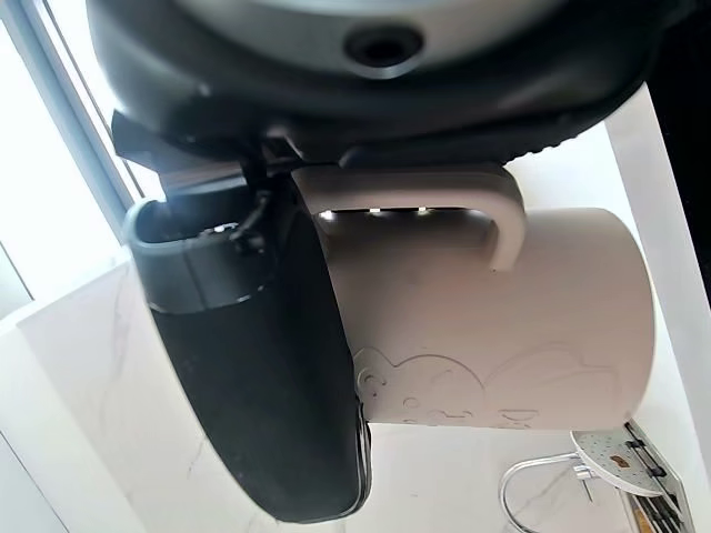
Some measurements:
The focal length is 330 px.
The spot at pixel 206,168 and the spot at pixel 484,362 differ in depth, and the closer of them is the spot at pixel 206,168.
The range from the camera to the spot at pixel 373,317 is 8.8 centimeters.
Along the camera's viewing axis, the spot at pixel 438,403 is 9.1 centimeters out.
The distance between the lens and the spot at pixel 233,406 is 6.1 centimeters.
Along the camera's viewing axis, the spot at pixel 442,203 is 7.2 centimeters out.
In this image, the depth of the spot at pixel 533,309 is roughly 8.7 centimeters.
